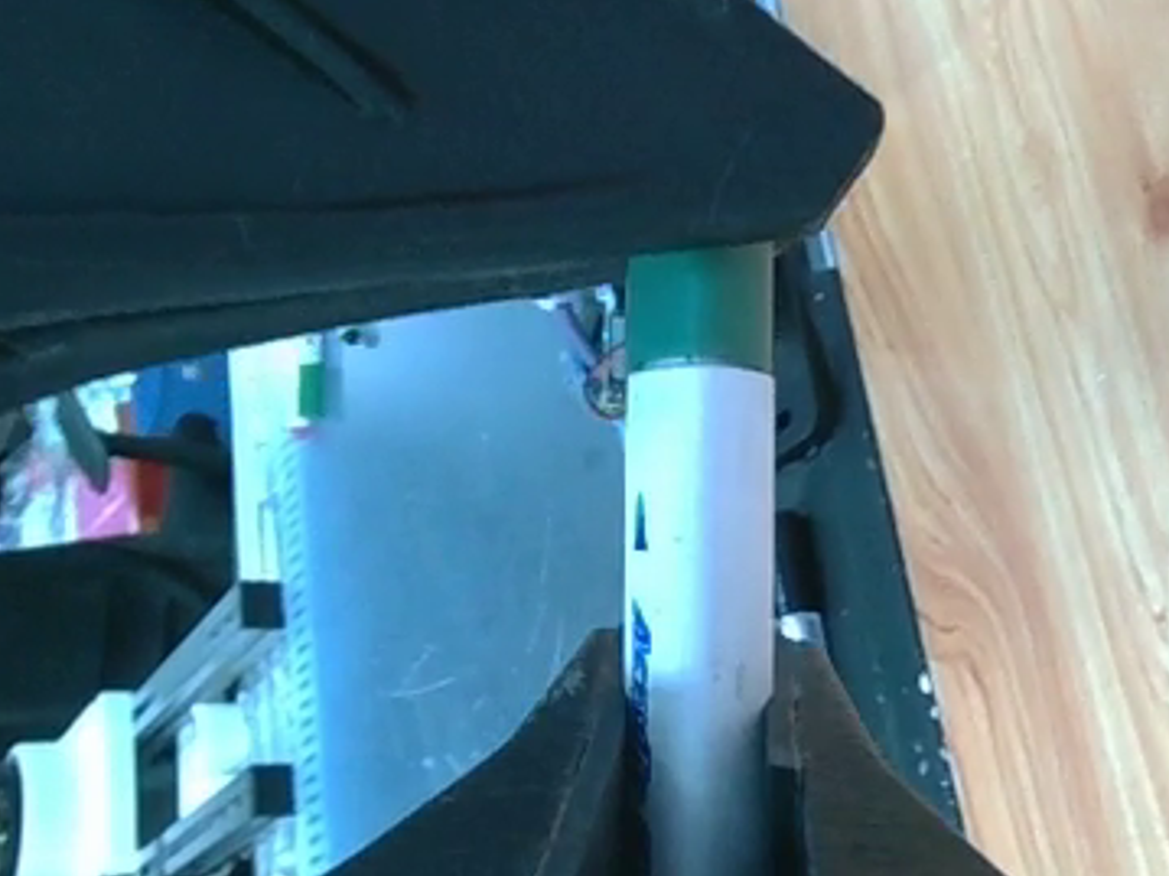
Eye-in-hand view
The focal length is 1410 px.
how wide would u say the green cap is
Give it in meters. Format: JSON
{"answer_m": 0.012}
Could you tell me how far apart the green cap at x=698, y=304 and the white barrel at x=698, y=529 really are, in meters? Format: JSON
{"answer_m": 0.018}
In this picture, how far from the camera is the white barrel, in meters? Format: JSON
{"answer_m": 0.114}
